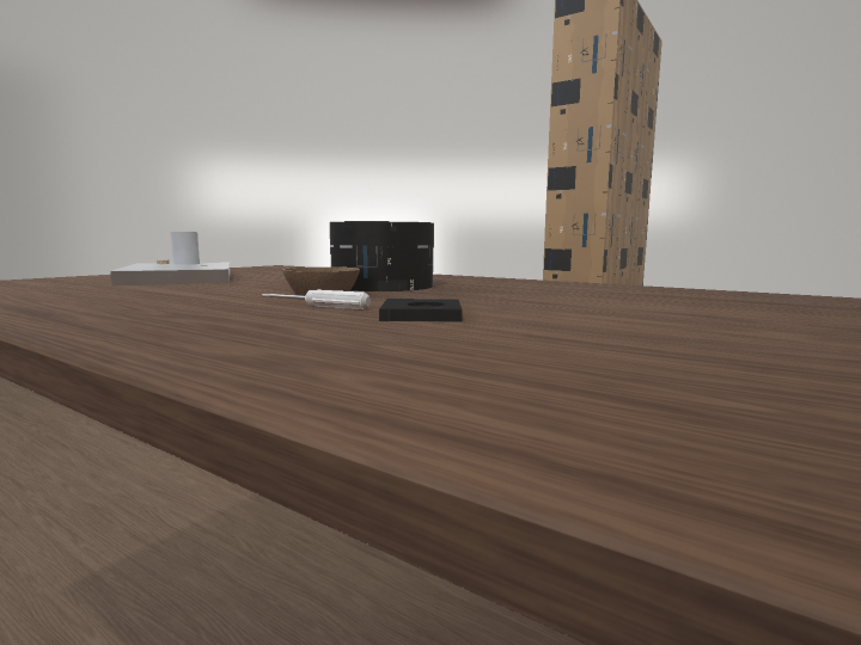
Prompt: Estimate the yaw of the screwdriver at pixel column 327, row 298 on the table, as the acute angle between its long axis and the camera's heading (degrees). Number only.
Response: 68

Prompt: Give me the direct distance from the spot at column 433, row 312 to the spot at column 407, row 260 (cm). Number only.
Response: 22.5

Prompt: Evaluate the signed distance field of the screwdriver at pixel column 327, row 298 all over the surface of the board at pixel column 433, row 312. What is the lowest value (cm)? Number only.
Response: 1.4

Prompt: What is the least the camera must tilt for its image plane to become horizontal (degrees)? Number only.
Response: 80

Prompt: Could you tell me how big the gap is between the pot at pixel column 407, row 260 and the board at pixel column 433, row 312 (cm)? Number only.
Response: 14.9

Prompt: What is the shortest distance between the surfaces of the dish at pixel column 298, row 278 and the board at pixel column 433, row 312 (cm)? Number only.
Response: 9.2

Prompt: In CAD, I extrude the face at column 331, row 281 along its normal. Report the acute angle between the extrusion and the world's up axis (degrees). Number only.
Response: 65

